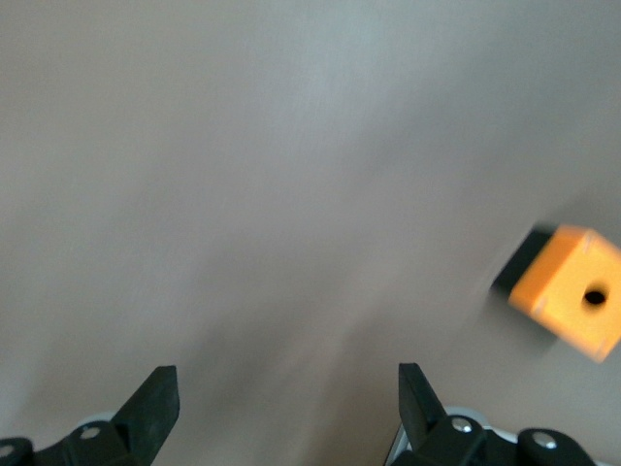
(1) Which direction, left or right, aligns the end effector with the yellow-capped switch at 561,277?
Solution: right
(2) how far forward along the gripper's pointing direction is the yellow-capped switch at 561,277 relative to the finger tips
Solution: approx. 4.9 in
